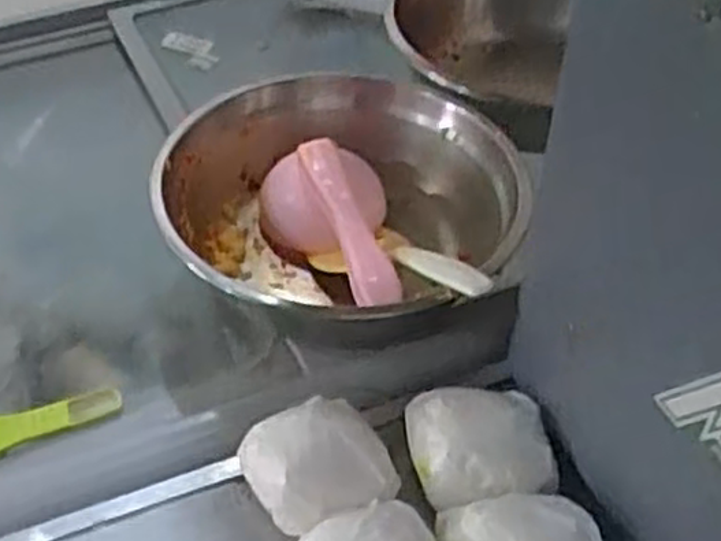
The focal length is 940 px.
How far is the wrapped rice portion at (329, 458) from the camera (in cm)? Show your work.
Endpoints: (252, 493), (380, 438)
Physical size ≈ 8.1 cm
Size in pixels = √((380 − 252)² + (493 − 438)²) = 139 px
Distance from the camera = focal length × physical size / size in pixels = 940 × 8.1 / 139 = 54.8 cm
